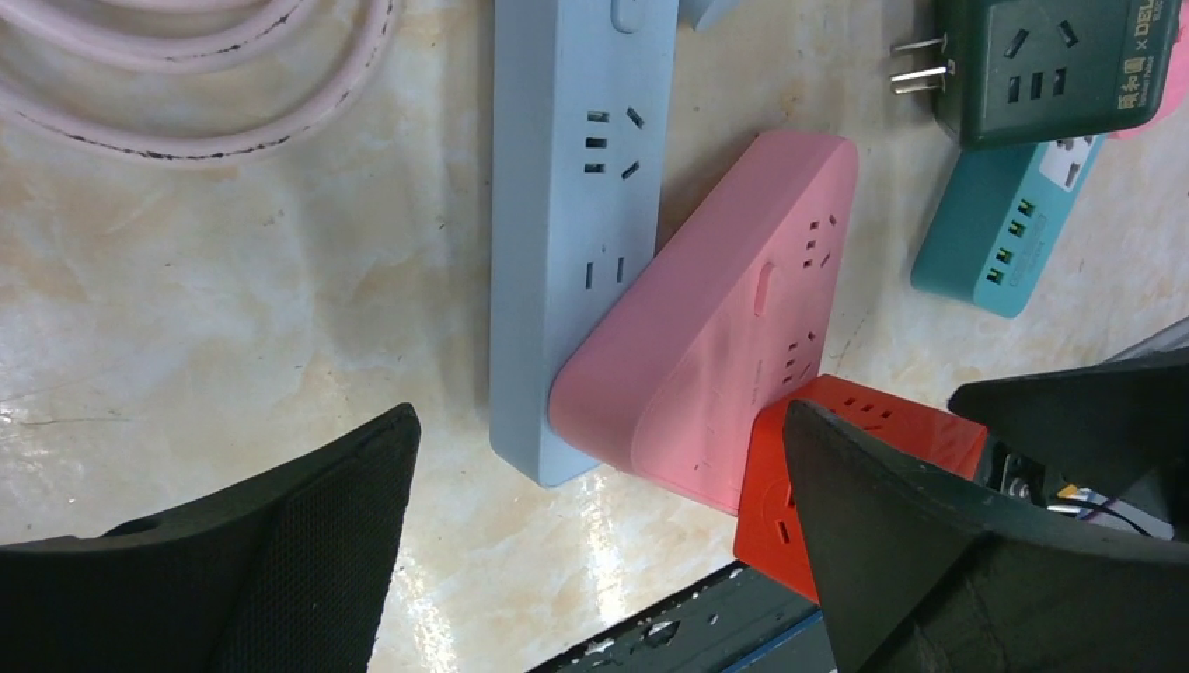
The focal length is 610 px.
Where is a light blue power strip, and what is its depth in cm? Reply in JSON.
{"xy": [1013, 188], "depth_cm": 25.5}
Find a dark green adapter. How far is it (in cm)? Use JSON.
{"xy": [1050, 70], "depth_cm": 19.6}
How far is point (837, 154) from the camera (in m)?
0.19
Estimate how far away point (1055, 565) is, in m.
0.06
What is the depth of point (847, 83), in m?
0.23
